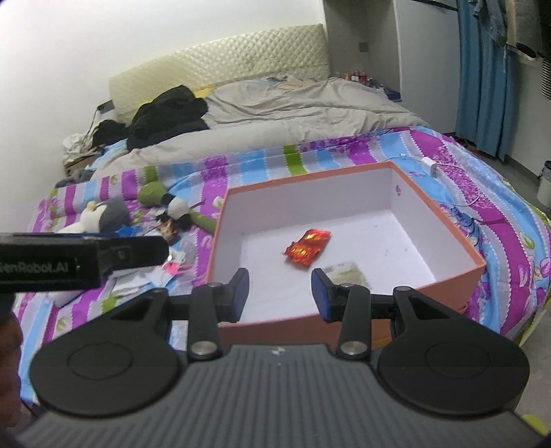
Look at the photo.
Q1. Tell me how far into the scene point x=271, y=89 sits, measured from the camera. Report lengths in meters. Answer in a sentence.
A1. The camera sees point x=271, y=89 at a depth of 1.191m.

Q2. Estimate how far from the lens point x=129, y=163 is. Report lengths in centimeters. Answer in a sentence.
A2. Point x=129, y=163 lies at roughly 81.8cm from the camera.

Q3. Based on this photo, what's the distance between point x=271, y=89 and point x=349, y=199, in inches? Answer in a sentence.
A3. The Euclidean distance from point x=271, y=89 to point x=349, y=199 measures 36.5in.

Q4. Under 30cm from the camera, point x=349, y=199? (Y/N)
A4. N

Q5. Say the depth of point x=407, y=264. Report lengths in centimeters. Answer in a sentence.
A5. The estimated depth of point x=407, y=264 from the camera is 40.0cm.

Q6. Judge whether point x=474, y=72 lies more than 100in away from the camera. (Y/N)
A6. N

